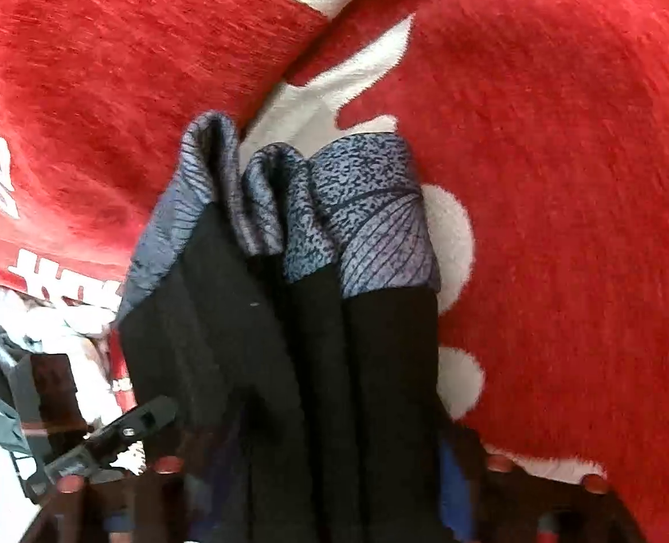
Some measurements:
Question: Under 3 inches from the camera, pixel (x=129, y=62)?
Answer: No.

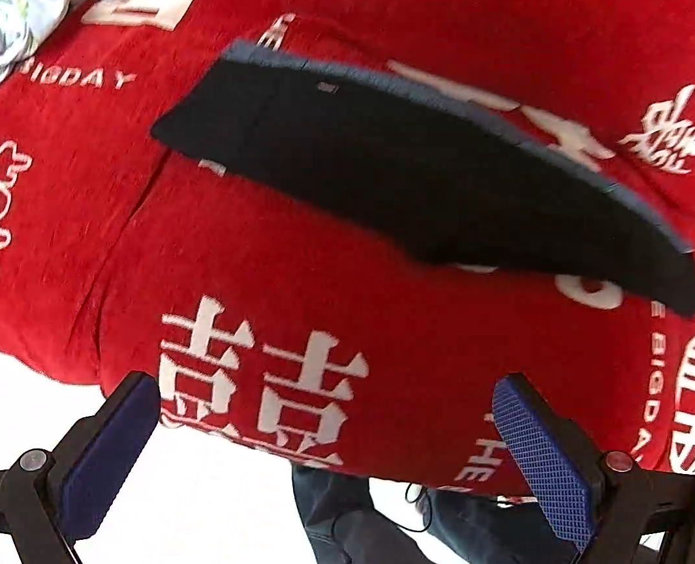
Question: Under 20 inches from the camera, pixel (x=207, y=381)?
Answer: Yes.

